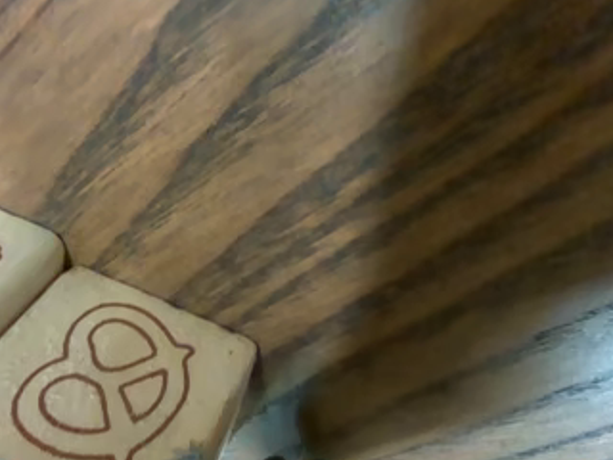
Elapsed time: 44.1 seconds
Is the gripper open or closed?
This cannot be determined, as the gripper's fingers are not clearly visible in the photo.
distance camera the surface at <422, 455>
8.9 centimetres
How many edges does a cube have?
A cube has twelve edges.
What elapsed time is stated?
44.1 seconds
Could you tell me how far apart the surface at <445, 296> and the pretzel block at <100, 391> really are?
4.3 centimetres
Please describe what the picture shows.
The picture shows a cream-coloured block bearing a reddish-brown pretzel outline, beside part of another pale block, on a dark-grained wooden surface with a broad shadow across it.
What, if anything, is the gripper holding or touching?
No gripper can be clearly seen in the photo, so nothing can be seen to be held or touched by it.
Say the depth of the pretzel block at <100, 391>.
7.3 centimetres
